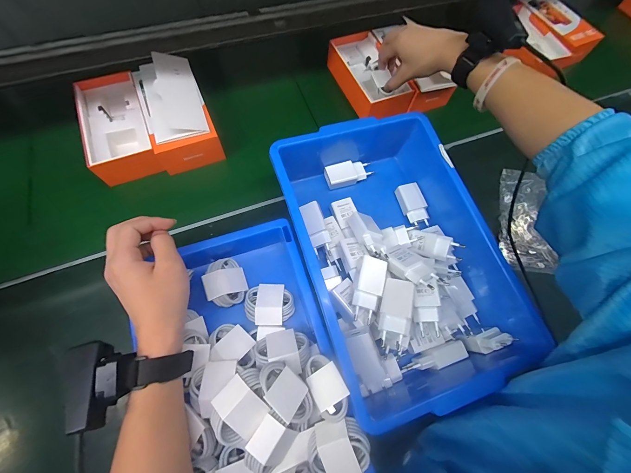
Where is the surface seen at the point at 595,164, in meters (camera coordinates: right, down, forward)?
(0.270, -0.070, 0.259)

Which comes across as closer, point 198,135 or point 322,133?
point 322,133

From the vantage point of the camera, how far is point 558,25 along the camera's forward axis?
1.965 ft

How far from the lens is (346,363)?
28.7 cm

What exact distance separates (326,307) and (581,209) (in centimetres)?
26.0

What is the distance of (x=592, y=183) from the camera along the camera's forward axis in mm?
244

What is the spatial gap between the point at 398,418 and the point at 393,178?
0.356m

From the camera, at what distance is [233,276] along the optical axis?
37.4 centimetres

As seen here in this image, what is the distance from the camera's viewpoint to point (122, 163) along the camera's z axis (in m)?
0.415

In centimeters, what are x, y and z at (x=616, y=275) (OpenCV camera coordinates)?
(23.9, 3.1, 21.3)

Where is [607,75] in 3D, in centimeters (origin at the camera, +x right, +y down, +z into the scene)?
(95.8, -53.0, 88.3)

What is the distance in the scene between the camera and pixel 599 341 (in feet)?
0.705

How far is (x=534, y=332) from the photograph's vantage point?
0.316 m

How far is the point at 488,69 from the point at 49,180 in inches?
26.37

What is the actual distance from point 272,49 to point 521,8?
30.11 inches

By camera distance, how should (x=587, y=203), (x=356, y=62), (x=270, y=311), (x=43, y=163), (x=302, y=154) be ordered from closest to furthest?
(x=587, y=203) → (x=270, y=311) → (x=302, y=154) → (x=43, y=163) → (x=356, y=62)

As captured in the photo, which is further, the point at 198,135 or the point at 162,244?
the point at 198,135

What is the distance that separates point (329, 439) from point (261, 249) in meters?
0.247

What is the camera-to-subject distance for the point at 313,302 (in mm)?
327

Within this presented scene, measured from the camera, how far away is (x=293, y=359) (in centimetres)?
30.8

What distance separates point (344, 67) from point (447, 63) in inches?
8.18

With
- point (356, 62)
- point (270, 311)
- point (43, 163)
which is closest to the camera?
point (270, 311)
